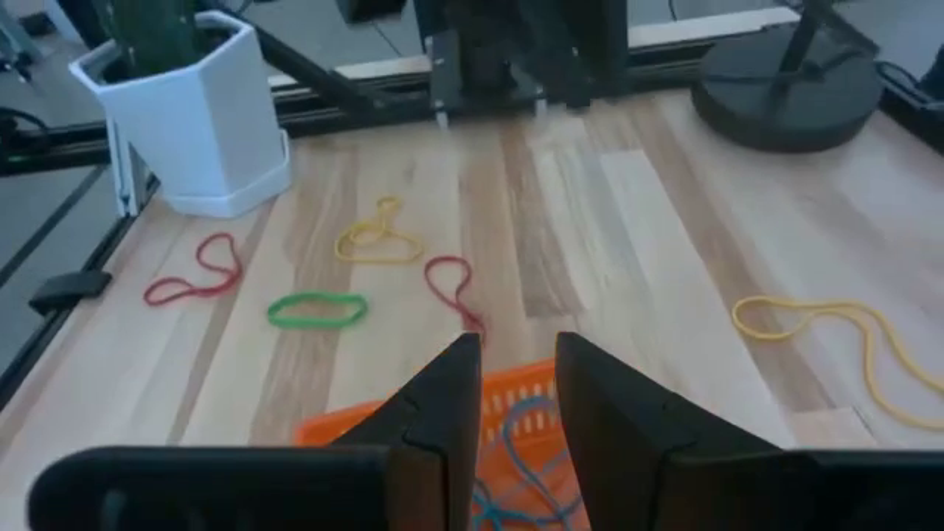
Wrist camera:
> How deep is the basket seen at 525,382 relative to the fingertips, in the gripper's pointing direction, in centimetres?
10.8 cm ahead.
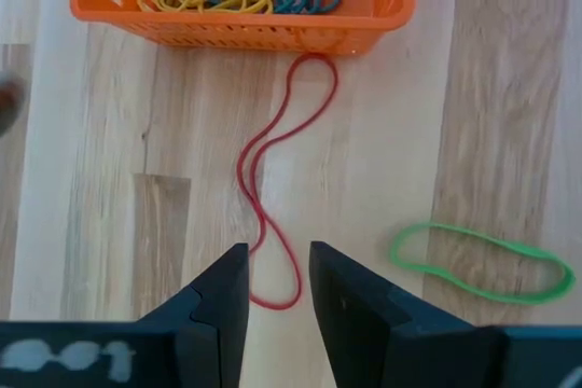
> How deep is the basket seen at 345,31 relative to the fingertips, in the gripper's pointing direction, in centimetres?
5.7 cm ahead.
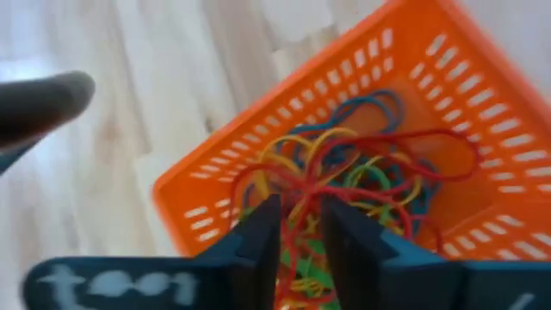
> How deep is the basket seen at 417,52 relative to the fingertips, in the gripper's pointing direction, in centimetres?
4.6 cm ahead.
